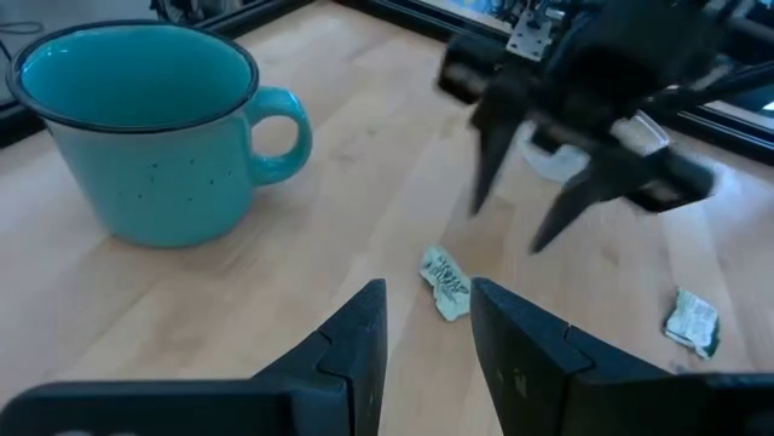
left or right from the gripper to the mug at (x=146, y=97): left
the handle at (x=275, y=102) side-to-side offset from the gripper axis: 3.2 inches left
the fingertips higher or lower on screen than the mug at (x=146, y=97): lower
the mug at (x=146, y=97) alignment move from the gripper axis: 6.5 inches left, 1.8 inches up
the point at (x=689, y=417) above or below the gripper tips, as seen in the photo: below
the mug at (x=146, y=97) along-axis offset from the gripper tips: 6.3 inches
